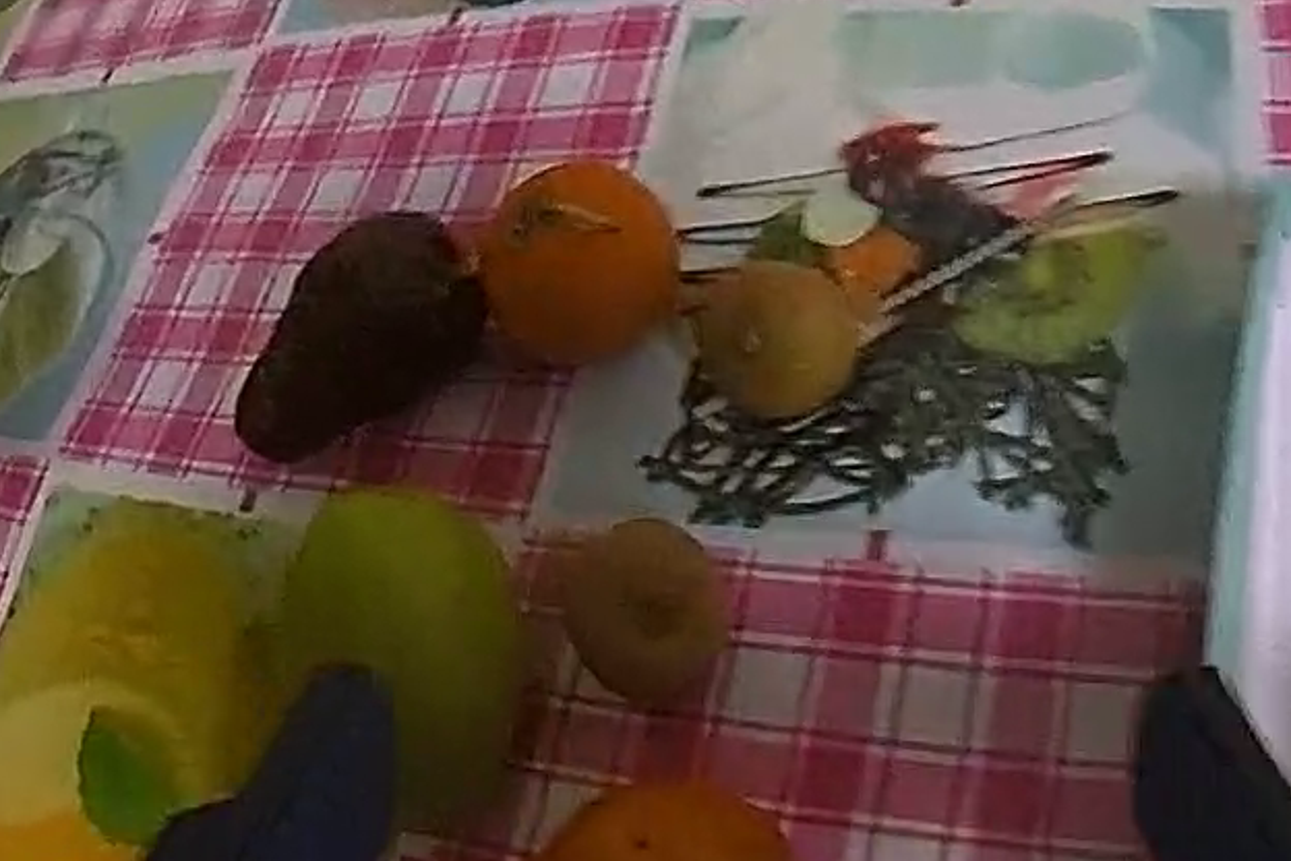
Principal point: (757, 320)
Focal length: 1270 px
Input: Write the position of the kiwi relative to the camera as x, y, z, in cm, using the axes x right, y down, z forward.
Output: (-1.6, 3.6, 18.1)
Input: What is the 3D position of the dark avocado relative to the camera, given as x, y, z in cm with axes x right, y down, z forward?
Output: (-6.9, -0.4, 21.8)
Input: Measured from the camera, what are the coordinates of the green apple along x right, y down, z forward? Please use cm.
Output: (-4.8, 4.4, 17.3)
